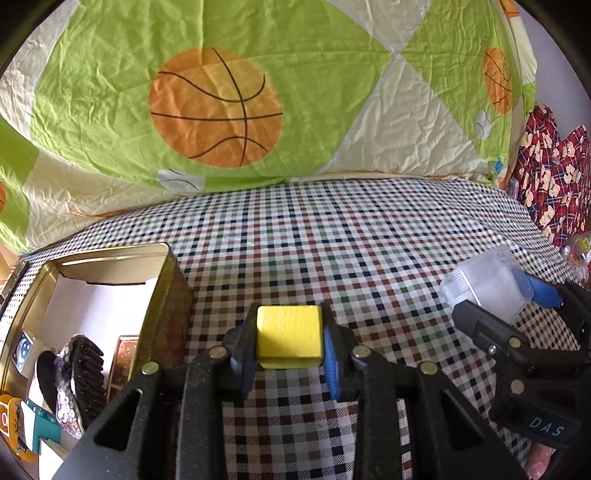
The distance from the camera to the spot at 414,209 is 27 centimeters.
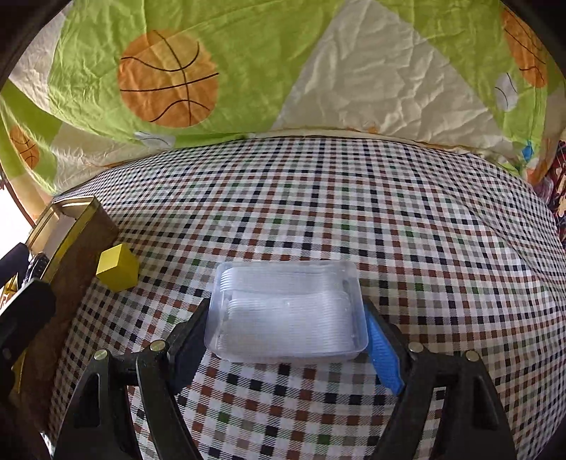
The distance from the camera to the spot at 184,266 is 16 centimeters.
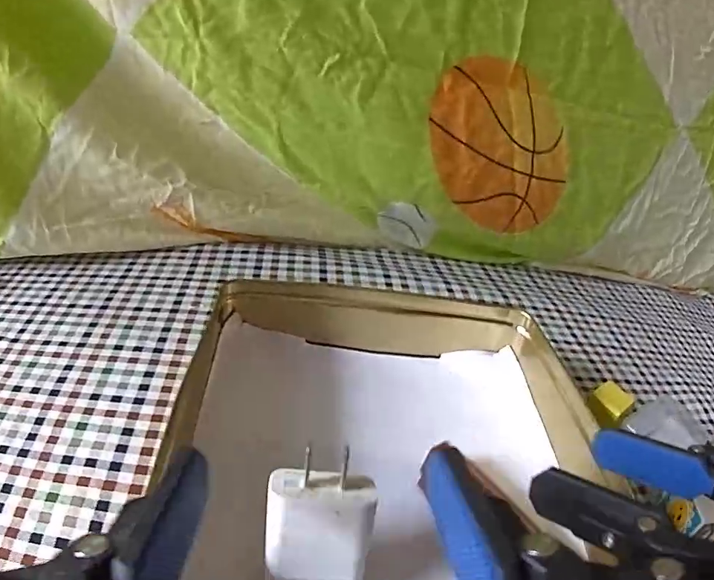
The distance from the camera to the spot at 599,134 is 38 centimeters.
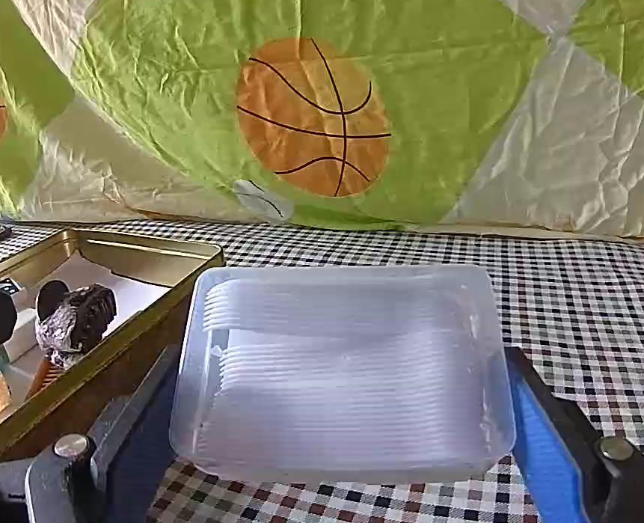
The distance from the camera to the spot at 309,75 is 41 centimeters.
